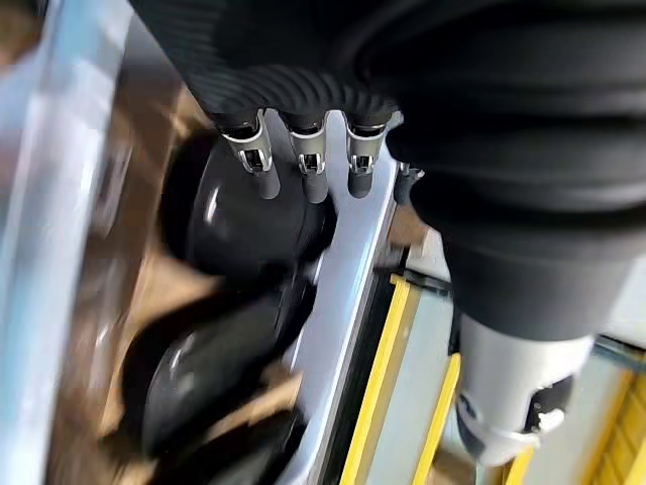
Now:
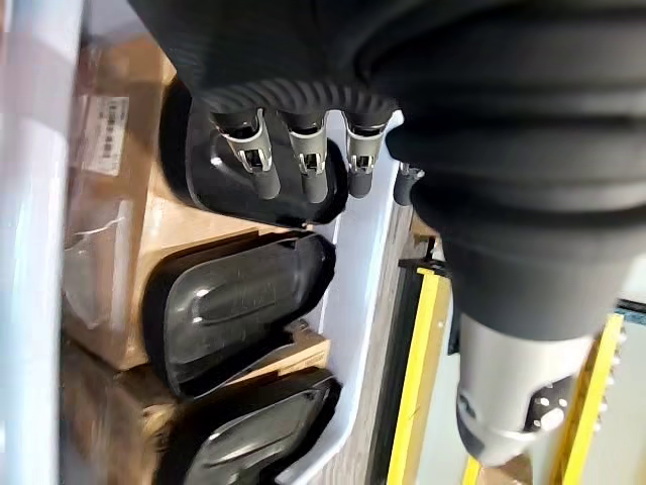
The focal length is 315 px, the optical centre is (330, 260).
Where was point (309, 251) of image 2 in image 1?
[291, 287]
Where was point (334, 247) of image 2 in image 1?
[316, 280]
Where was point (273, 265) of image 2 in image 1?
[258, 308]
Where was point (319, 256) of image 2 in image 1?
[300, 290]
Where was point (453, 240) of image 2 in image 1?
on the gripper
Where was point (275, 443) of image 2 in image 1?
out of view
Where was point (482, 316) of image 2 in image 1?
on the gripper
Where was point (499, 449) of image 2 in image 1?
on the gripper
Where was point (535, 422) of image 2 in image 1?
on the gripper
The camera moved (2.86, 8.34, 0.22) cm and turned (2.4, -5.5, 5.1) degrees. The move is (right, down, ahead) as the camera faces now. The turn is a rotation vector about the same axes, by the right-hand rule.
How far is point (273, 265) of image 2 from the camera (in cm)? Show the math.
In image 1: (258, 308)
Lens distortion: small
Without the rotation = (258, 308) rotated by (-2.4, 5.5, -5.1) degrees = (294, 326)
Shift in y = 326 − 265 = 61 px
Pixels from centre = 326 − 260 = 66 px
Depth = (focal length × move down − pixels from centre × move ahead) / shift = (315 × 8.34 − 66 × 0.22) / 61 = (2627.1 − 14.52) / 61 = 2612.58 / 61 = 42.8 cm
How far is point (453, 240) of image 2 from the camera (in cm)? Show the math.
In image 1: it moves with the camera, so can't triangulate
Depth by eye ≈ 6.3 cm
